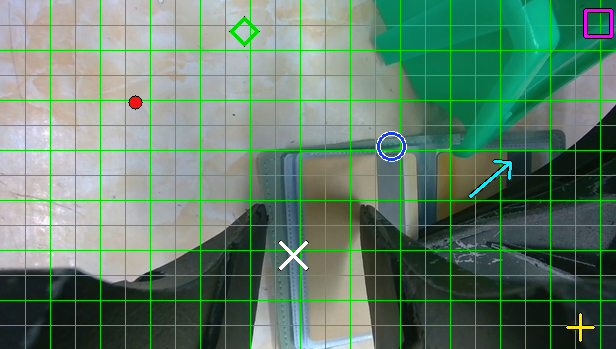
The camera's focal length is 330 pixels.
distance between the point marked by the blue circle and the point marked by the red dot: 115 mm
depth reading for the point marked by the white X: 156 mm
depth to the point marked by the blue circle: 162 mm
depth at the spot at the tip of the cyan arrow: 174 mm
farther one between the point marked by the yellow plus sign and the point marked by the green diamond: the point marked by the green diamond
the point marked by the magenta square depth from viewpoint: 140 mm
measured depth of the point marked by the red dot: 134 mm
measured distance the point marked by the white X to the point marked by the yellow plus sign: 131 mm
